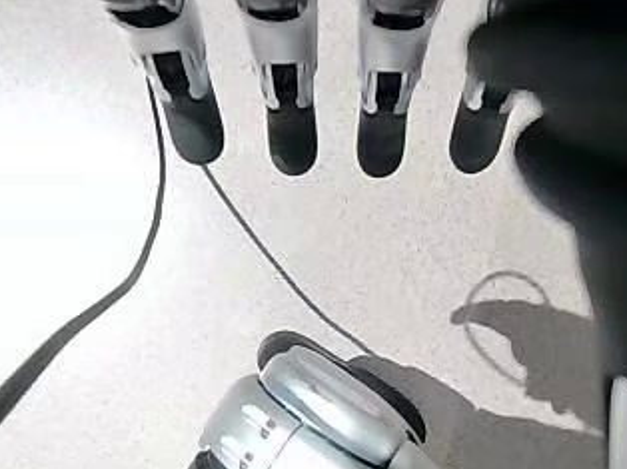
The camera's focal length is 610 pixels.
The scene depth at the surface at (340, 280) is 67.7 cm.
In this image, the depth of the surface at (236, 90) is roughly 69.7 cm.
The surface at (546, 240) sits 69.4 cm from the camera.
Along the camera's viewing axis, the surface at (370, 224) is 69.1 cm out.
In camera coordinates, the surface at (516, 312) has a depth of 68.1 cm.
Straight-line distance, the surface at (516, 312) to the surface at (470, 370): 8.4 cm.
From where the picture was taken, the surface at (470, 370) is about 67.1 cm away.
Measured in 3D, the distance from the surface at (546, 240) to the surface at (370, 224) is 20.0 cm.
